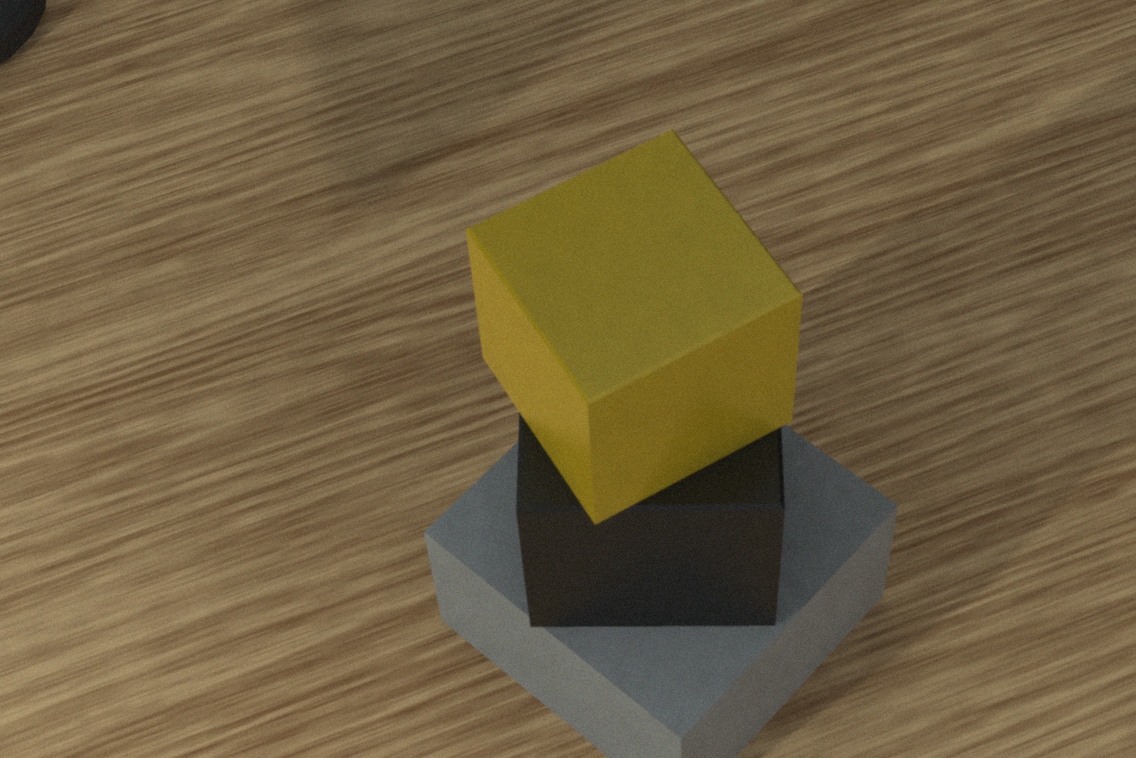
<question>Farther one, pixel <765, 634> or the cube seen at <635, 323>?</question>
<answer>pixel <765, 634></answer>
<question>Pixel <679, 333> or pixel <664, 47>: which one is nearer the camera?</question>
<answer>pixel <679, 333></answer>
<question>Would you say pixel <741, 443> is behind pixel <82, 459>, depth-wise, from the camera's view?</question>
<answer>no</answer>
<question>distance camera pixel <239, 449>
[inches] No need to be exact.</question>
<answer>18</answer>
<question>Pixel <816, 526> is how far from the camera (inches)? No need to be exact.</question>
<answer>16</answer>
